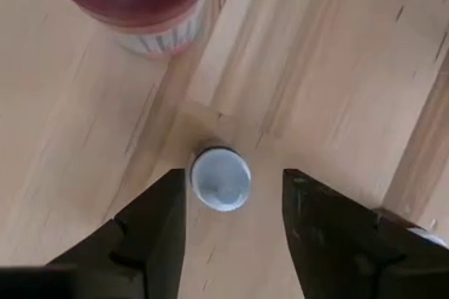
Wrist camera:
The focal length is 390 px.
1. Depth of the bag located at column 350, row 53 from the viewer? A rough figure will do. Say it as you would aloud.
bag not found
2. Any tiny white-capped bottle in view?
yes
